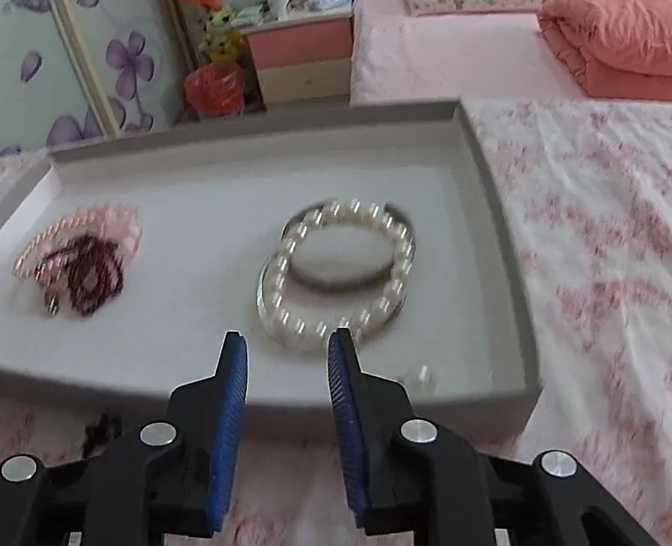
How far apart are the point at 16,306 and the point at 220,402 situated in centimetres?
23.4

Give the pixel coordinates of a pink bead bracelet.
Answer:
(79, 226)

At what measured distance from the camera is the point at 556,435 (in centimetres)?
15.2

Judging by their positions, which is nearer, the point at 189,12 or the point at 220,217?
the point at 220,217

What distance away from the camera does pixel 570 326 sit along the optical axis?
0.606ft

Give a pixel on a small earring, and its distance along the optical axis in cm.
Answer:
(421, 379), 17.7 cm

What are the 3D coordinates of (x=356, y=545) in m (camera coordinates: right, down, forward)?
(0.009, 0.092, 0.137)

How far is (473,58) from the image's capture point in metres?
1.143

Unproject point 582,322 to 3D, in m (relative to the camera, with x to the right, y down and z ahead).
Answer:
(0.109, 0.024, 0.184)

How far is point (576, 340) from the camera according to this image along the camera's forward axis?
0.179m

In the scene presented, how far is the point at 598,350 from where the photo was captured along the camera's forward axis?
0.567 feet

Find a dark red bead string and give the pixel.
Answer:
[94, 274]

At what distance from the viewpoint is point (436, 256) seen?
226 millimetres

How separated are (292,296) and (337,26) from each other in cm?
175.4

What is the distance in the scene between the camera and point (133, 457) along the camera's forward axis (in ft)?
0.222

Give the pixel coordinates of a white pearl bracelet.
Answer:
[338,274]

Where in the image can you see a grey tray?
(507, 259)

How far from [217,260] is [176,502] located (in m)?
0.191

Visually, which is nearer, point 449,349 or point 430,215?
point 449,349

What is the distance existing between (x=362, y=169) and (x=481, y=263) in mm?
108

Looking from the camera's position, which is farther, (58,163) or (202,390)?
(58,163)

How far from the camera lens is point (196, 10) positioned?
181.3 cm
